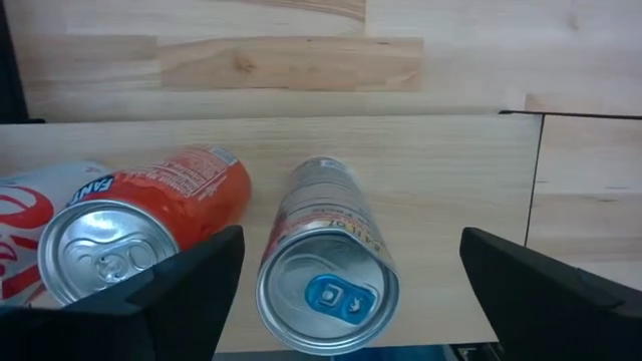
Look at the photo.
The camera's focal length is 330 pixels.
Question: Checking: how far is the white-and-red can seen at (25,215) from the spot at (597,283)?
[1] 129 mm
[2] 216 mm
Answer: 2

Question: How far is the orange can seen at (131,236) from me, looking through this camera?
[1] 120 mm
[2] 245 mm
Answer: 1

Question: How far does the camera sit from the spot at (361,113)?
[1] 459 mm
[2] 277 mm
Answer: 2

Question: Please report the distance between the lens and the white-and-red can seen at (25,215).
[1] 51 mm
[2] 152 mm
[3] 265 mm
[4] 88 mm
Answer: 2

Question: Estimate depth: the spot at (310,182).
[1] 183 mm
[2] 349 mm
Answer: 1

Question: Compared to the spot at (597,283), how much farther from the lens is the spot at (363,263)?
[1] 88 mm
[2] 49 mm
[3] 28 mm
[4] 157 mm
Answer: 2

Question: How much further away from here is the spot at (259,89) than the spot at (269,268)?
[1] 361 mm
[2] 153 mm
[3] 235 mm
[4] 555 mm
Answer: 2

